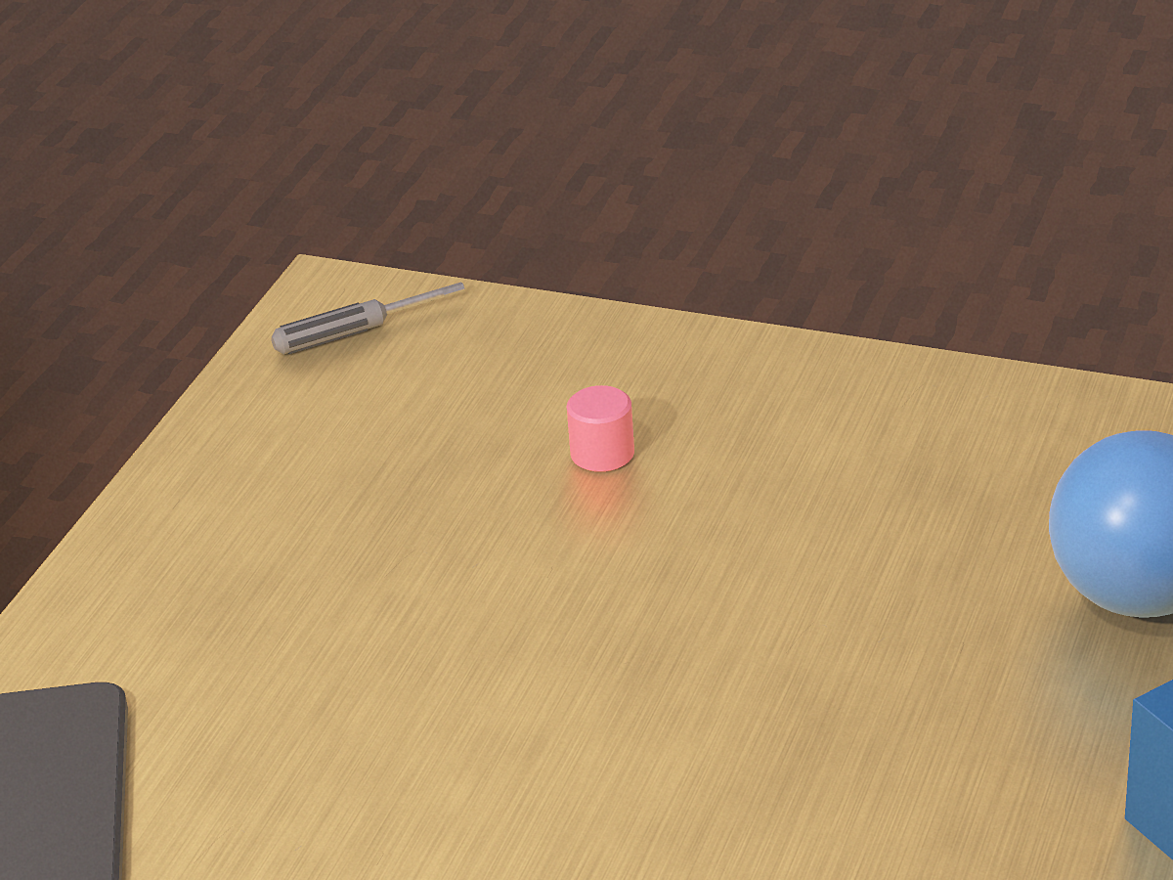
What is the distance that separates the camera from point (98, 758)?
37.40 inches

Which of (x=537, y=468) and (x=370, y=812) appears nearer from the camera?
(x=370, y=812)

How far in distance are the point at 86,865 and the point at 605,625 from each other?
0.211 meters

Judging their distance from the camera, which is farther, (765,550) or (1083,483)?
(765,550)

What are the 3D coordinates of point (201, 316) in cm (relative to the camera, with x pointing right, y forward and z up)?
(-35.0, 249.0, 11.2)

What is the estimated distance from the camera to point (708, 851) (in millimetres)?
906

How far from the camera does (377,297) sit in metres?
1.195

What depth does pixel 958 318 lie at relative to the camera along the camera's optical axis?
7.909 feet

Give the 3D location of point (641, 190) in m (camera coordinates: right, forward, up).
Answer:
(0.053, 2.624, 0.239)

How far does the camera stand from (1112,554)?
952 mm

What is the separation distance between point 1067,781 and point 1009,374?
242mm

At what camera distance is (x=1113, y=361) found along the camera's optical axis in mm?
2342

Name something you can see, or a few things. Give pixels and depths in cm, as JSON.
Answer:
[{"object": "screwdriver", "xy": [347, 321], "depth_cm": 116.4}, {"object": "ball", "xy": [1118, 523], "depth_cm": 94.9}]

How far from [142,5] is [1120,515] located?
2229 mm

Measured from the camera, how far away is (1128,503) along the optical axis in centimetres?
94.9

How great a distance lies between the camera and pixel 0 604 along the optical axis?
2.165 m

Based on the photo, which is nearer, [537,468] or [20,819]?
[20,819]

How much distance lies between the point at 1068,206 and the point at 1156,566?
164.2 centimetres
